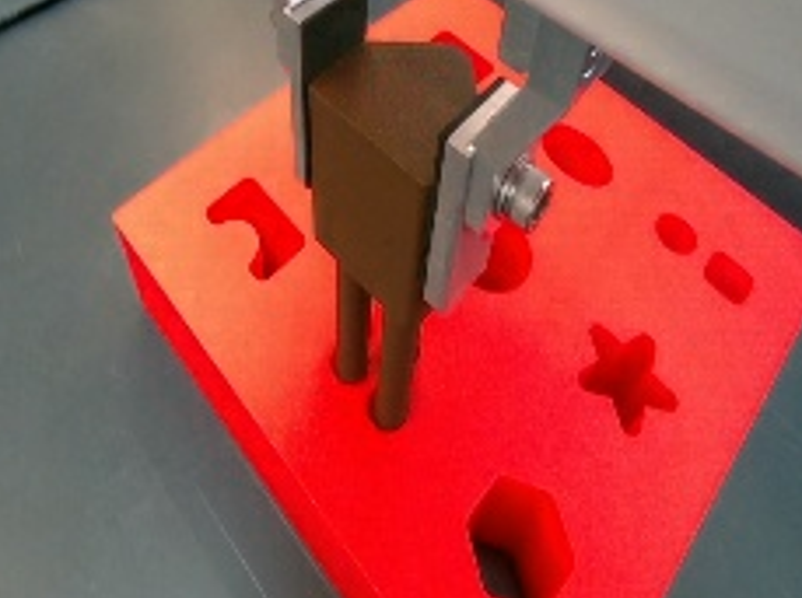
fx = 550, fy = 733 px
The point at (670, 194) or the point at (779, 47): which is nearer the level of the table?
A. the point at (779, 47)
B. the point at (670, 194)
B
